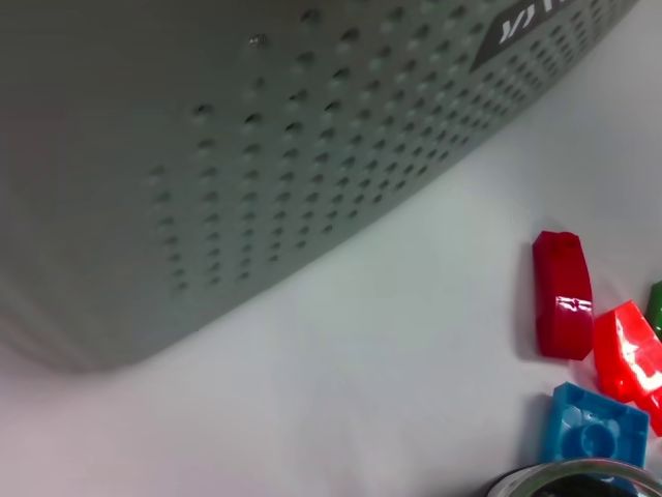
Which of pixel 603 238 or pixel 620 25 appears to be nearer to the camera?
pixel 603 238

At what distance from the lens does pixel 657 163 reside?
276 millimetres

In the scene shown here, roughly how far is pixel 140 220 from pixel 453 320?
14.5 cm

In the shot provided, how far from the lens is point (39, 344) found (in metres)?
0.17

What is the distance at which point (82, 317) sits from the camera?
0.15 metres

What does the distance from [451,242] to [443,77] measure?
0.336 feet

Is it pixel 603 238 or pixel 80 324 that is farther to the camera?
pixel 603 238

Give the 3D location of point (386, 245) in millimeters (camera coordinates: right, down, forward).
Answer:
(24, -3, 242)

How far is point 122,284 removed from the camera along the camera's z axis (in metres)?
0.14

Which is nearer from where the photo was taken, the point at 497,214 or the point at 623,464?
the point at 623,464

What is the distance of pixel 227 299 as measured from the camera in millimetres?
200

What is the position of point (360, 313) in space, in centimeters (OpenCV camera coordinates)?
(1.3, 2.2, 23.0)

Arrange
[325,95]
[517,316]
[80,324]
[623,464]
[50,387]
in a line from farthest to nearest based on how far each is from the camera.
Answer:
[517,316] → [50,387] → [623,464] → [80,324] → [325,95]

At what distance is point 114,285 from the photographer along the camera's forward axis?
0.456 feet

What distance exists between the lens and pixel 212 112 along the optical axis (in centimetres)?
10.5

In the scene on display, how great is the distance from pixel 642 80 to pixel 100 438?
27.3 centimetres

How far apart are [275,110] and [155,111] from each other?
1.07 inches

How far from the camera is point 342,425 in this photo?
21.4 centimetres

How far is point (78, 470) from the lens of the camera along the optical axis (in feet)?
0.65

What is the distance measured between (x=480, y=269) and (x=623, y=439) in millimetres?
76

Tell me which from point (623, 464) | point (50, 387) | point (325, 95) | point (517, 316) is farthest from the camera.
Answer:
point (517, 316)

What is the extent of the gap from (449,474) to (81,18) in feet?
0.61

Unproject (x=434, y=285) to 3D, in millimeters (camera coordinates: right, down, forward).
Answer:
(42, 12, 239)
